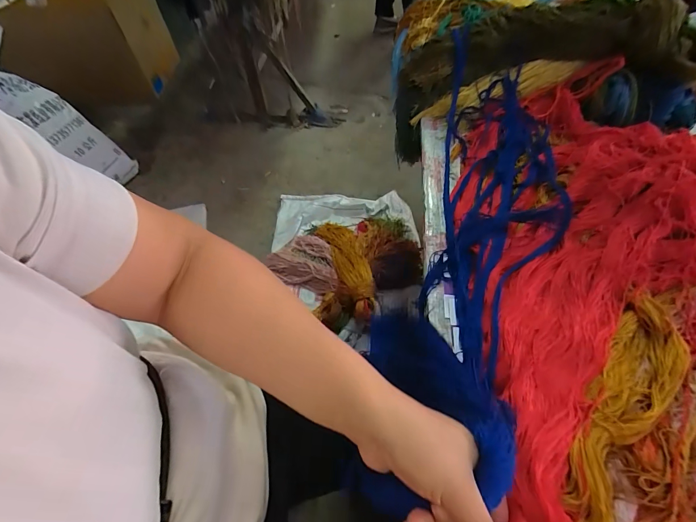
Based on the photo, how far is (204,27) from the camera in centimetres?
140.7

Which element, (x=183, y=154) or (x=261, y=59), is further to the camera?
(x=183, y=154)

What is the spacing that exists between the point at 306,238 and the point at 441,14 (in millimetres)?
729

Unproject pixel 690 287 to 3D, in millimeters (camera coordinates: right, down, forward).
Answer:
(339, 26, 352)

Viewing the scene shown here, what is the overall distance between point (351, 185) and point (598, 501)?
1.284 metres

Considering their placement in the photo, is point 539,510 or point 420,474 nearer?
point 420,474

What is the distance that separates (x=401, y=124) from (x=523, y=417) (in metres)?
0.609

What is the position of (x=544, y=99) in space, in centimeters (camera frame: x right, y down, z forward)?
(30.0, -24.6, 54.3)

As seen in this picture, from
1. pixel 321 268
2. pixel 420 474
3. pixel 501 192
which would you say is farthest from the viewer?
pixel 321 268

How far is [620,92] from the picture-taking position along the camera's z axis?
51.2 centimetres

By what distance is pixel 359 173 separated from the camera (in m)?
1.421

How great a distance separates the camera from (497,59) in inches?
22.50

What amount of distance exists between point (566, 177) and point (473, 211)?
0.416 ft

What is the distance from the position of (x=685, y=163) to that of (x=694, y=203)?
0.053 metres

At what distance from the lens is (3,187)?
17.5 cm

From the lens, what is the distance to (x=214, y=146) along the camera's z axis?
70.28 inches

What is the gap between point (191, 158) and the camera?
1827 millimetres

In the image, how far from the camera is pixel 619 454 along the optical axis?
290 millimetres

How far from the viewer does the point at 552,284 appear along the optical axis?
369mm

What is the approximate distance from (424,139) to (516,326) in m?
0.369

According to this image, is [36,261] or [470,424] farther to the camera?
[470,424]

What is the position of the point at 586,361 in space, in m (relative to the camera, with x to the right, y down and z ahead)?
(0.214, 0.090, 0.318)

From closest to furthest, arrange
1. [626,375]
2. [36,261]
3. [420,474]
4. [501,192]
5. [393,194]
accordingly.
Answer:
[36,261] < [420,474] < [626,375] < [501,192] < [393,194]
